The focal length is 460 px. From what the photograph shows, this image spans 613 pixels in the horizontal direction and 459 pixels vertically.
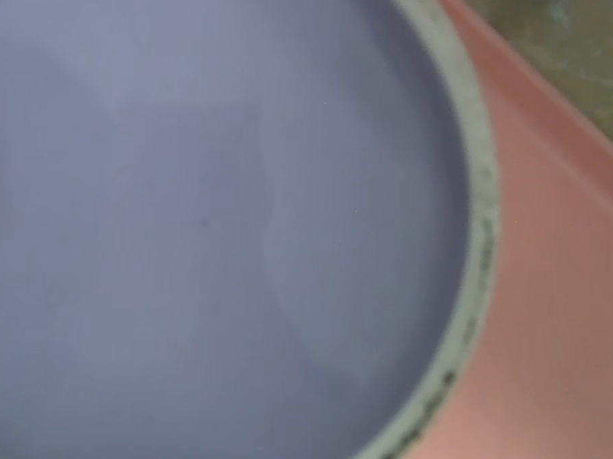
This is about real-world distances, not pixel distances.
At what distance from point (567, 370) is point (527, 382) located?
14mm

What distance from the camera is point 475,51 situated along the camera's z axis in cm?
14.6

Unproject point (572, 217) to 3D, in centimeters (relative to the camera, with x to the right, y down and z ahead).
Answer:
(8.0, -0.4, 16.4)

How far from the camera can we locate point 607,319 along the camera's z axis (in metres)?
0.171

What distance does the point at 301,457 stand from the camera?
0.203 feet

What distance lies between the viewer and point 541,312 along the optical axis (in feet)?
0.540

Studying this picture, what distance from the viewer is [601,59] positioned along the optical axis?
16.6 centimetres

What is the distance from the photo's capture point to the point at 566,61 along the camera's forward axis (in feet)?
0.534

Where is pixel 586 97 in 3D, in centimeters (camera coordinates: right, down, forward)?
(8.7, -4.1, 16.6)

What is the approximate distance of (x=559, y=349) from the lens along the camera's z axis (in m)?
0.167

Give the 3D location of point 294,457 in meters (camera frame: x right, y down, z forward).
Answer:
(-0.002, 0.027, 0.062)

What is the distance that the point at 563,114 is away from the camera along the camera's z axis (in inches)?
5.86

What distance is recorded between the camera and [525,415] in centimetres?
16.6

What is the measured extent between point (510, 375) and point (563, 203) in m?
0.053
